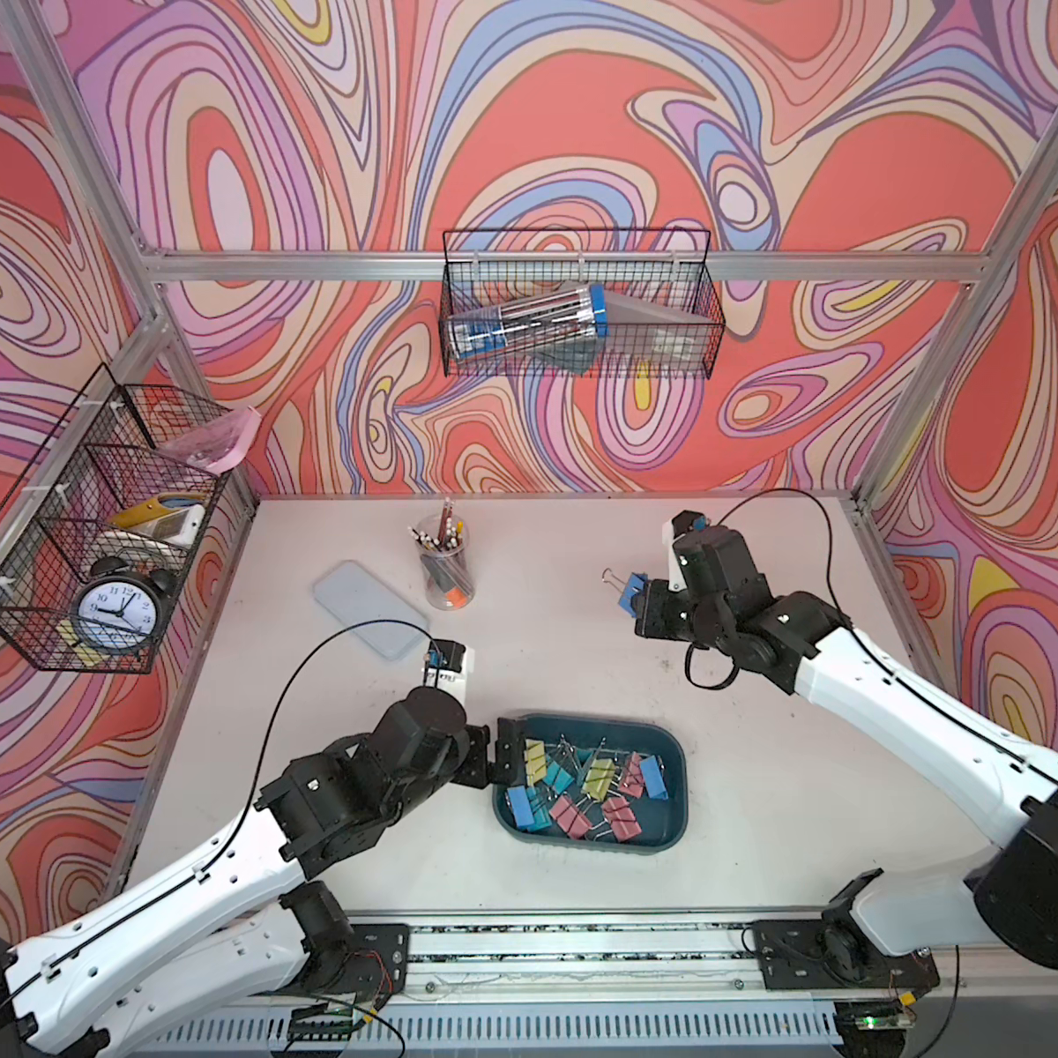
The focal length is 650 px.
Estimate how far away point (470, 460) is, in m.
1.21
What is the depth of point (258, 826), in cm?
49.7
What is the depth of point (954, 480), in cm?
101.8
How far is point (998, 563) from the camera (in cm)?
91.5
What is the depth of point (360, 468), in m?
1.21
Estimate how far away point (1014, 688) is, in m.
0.88
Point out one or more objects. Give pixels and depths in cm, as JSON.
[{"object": "green yellow binder clip", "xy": [599, 774], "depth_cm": 87.2}, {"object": "clear cup with pens", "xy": [441, 544], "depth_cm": 94.5}, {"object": "clear tube with pens", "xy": [568, 317], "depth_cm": 79.7}, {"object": "yellow white box", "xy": [178, 518], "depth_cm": 75.4}, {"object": "pink plastic item", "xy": [218, 445], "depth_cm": 78.6}, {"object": "black alarm clock", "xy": [119, 613], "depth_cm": 68.8}]
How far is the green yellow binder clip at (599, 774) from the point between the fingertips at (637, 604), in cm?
24.2
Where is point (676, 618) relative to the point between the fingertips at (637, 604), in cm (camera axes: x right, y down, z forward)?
2.1, 0.6, -12.9
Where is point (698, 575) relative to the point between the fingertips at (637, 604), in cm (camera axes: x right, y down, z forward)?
2.5, -4.2, -20.1
